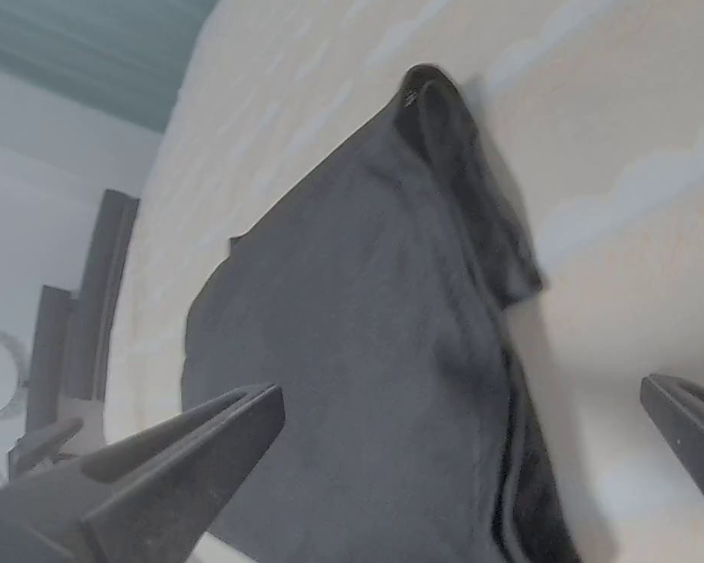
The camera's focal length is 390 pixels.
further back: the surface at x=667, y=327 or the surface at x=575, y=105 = The surface at x=575, y=105
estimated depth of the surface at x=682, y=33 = 76 millimetres
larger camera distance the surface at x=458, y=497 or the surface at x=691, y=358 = The surface at x=458, y=497
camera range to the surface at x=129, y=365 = 731 millimetres
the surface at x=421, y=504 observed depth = 134 millimetres
